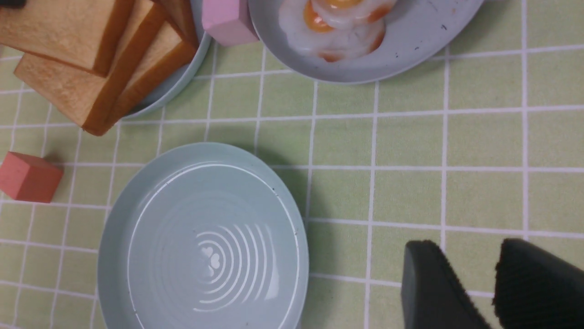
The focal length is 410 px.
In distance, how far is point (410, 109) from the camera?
29.4 centimetres

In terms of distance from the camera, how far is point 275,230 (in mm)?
311

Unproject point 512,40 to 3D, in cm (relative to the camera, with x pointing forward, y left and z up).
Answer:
(27.8, -14.1, 8.8)

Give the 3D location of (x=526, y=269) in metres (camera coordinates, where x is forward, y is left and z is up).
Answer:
(0.093, -0.050, -0.022)

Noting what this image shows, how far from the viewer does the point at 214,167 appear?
0.337 m

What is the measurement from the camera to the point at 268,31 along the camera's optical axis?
0.334m

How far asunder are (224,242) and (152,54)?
164 millimetres

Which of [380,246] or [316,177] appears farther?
[316,177]

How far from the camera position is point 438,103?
0.288 meters

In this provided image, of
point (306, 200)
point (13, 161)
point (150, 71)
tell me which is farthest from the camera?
point (13, 161)

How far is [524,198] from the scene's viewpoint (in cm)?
25.9

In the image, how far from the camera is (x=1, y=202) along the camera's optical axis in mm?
429

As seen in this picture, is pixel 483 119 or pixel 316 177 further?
pixel 316 177

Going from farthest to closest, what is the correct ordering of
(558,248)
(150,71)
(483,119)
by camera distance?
(150,71) → (483,119) → (558,248)

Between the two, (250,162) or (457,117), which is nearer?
(457,117)

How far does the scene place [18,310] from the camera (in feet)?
1.298

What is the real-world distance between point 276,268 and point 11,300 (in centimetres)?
28.4

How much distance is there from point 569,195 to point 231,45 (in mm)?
275

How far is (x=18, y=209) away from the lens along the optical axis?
0.419m

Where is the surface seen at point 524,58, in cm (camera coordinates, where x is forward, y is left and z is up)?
(27.3, -14.7, 7.5)

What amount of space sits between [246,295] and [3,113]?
13.91 inches

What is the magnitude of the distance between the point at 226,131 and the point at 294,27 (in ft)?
0.332
